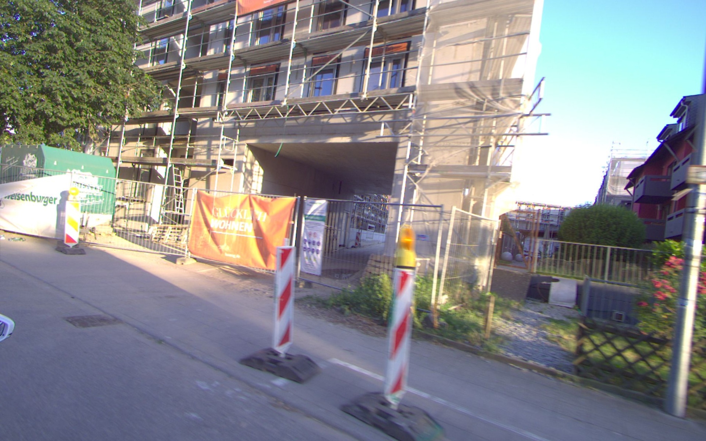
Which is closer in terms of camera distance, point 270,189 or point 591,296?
point 591,296

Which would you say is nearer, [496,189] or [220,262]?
[496,189]

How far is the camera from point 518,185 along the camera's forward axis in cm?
845

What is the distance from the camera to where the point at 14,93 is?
11936 mm

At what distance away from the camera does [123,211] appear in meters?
19.0

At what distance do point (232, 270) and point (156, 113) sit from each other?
398 inches

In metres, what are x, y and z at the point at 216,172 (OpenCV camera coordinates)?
(-5.83, -2.36, 15.27)

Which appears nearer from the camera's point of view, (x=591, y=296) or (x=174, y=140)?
(x=591, y=296)

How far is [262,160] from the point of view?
599 inches

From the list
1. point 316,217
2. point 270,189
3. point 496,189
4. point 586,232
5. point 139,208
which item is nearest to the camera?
point 316,217

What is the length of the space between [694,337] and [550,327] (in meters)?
2.03

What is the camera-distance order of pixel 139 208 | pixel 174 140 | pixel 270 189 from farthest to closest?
pixel 139 208 → pixel 174 140 → pixel 270 189

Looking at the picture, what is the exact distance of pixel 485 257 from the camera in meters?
8.48

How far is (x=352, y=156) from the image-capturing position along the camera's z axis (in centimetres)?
1366

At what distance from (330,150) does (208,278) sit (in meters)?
6.74

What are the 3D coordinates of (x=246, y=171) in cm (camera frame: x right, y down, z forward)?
(-434, -226, 1455)

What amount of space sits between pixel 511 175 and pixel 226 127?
11.7 meters

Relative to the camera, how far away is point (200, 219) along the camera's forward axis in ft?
31.6

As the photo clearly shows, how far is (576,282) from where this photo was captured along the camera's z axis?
10.0 m

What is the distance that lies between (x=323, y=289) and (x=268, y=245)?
1628 mm

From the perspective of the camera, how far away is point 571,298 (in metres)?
9.78

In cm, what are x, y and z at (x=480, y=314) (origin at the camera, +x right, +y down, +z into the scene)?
(243, 155, 699)

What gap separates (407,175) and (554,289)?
5150mm
